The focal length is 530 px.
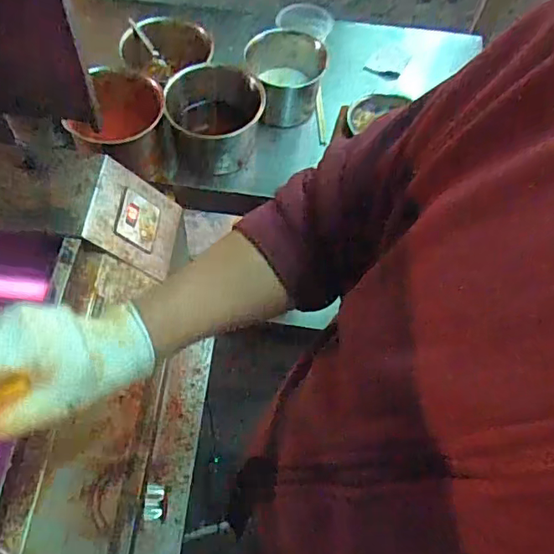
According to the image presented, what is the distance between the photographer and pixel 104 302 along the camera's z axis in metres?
0.604

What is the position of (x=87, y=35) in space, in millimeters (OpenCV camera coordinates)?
(-403, -499, 1126)

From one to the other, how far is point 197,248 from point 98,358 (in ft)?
3.511

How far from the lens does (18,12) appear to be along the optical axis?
54.4cm

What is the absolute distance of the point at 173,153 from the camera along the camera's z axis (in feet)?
2.655

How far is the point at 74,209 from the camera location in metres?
0.624

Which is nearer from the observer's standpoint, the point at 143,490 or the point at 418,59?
the point at 143,490

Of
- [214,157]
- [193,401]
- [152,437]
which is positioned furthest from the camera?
[214,157]

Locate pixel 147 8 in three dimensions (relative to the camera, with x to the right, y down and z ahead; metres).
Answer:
(-0.266, -0.527, 1.085)

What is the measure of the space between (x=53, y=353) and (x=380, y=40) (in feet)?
2.906

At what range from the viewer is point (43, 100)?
632 mm

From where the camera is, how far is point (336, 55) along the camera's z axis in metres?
0.977

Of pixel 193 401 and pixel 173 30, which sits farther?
pixel 173 30

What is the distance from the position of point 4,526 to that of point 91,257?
30.4cm

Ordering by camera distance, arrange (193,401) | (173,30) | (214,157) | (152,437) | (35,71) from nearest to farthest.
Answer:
(35,71) < (152,437) < (193,401) < (214,157) < (173,30)

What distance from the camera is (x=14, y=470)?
48.0 centimetres

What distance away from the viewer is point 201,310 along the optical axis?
42.6 centimetres

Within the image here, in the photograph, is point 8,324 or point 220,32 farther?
point 220,32

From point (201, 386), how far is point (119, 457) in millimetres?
218

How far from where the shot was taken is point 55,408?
351 mm

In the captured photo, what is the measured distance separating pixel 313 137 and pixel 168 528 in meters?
0.649

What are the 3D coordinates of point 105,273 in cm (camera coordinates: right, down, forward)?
(-20.9, -0.3, 62.0)

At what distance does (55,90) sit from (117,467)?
444 mm
